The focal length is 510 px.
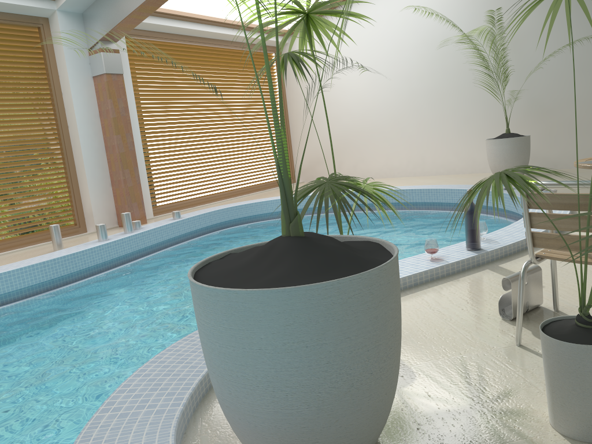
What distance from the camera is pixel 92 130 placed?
24.0 ft

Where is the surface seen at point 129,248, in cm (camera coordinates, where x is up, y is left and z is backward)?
(-32, 202, -622)

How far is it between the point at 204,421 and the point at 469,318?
1455mm

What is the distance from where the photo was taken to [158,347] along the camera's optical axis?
11.3 ft

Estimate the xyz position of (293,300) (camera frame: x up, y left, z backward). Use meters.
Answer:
(-0.20, 0.01, -1.31)

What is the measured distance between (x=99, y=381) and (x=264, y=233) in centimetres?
437

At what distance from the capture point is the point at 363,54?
10203mm

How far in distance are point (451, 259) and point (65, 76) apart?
5.97 meters

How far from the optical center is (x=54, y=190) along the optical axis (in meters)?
7.39

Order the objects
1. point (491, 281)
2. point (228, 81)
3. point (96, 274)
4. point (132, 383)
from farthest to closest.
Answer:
point (228, 81) > point (96, 274) > point (491, 281) > point (132, 383)

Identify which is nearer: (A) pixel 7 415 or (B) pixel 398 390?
(B) pixel 398 390

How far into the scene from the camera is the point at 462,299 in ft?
9.63

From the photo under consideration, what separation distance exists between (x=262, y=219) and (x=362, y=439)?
697cm

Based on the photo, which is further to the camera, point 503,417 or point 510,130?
point 510,130

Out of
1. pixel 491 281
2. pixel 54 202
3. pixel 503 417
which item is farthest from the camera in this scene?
pixel 54 202

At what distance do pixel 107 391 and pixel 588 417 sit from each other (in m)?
2.37

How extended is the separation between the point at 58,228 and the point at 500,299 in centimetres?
521

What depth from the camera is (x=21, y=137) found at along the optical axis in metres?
7.00

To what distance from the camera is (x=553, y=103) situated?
27.8 feet

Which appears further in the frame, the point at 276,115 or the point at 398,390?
the point at 398,390

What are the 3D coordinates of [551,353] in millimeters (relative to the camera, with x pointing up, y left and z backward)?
(-408, -791, -1590)

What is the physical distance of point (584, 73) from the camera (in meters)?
8.14

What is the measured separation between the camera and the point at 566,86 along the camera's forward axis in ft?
27.3
